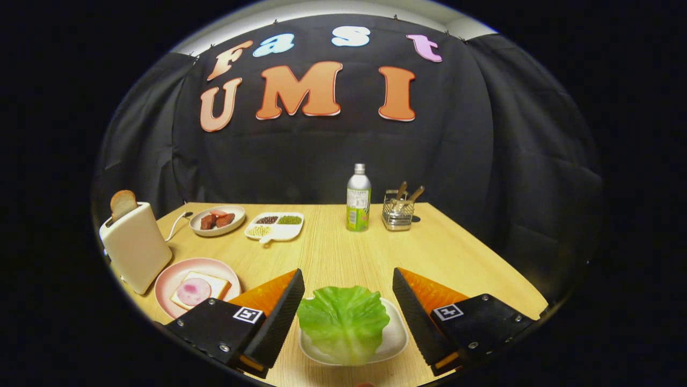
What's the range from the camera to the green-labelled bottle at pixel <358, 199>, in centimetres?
It's 44.8 centimetres away.
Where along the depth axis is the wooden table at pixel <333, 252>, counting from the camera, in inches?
15.3 inches.
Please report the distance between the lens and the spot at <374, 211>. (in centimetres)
That's 64.1 centimetres.
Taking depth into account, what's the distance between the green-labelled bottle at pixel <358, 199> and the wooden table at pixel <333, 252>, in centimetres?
Looks like 16.6 centimetres.
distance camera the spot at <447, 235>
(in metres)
The spot at <447, 235> sits about 0.456 metres away.
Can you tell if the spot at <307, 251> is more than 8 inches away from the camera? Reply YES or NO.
YES.
